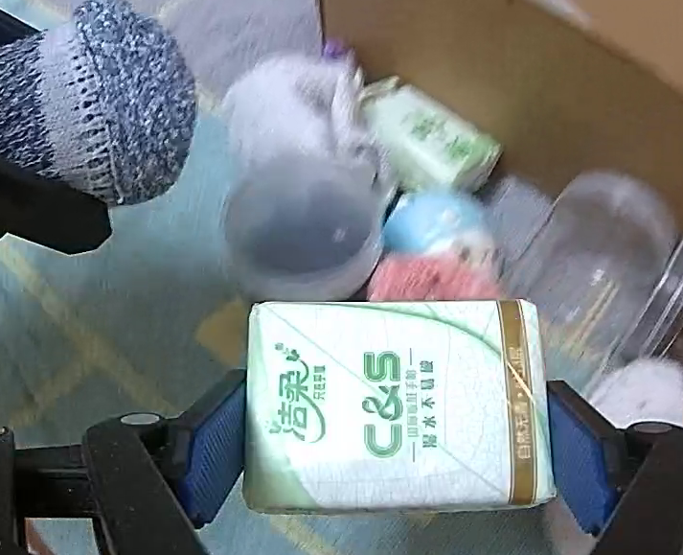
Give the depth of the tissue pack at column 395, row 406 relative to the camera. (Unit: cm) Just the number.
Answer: 12.9
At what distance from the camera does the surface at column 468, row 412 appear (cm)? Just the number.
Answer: 12.9
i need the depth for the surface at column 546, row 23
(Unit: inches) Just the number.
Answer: 9.2
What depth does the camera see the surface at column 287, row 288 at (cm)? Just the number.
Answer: 21.8
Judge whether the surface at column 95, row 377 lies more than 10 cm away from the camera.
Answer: yes
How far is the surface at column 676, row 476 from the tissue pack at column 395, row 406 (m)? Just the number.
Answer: 0.059
